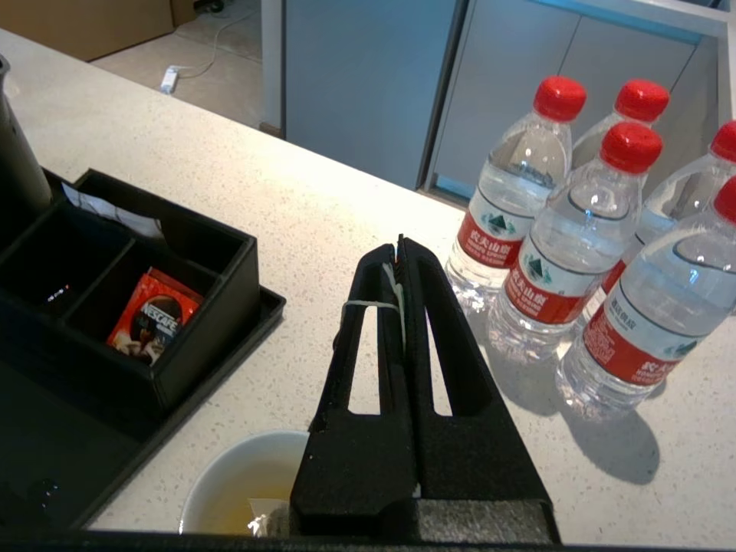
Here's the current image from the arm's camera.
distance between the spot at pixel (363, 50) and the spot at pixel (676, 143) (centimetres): 93.3
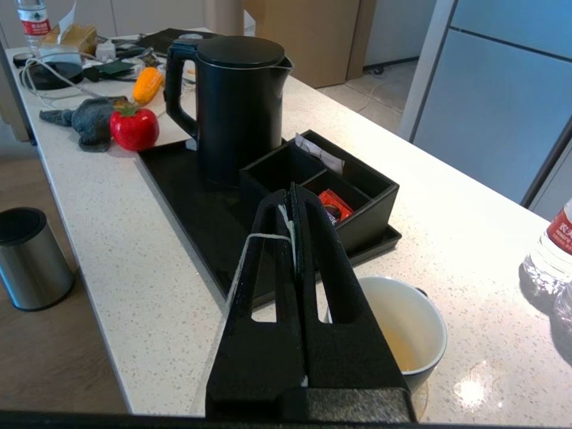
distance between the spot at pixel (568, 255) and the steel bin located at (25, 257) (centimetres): 146.2
